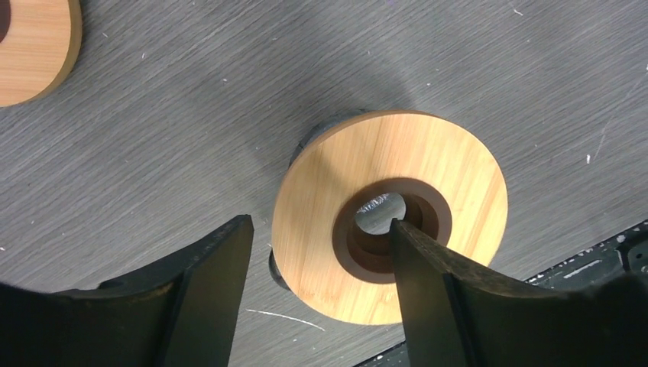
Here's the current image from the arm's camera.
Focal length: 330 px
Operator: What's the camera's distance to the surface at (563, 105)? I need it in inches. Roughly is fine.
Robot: Around 10 inches.
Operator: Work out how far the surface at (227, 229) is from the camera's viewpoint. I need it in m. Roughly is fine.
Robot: 0.12 metres.
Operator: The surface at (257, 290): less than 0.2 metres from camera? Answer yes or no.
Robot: no
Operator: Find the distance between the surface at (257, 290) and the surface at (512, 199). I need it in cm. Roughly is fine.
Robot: 24 centimetres
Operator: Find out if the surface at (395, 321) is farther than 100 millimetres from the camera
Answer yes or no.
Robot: yes
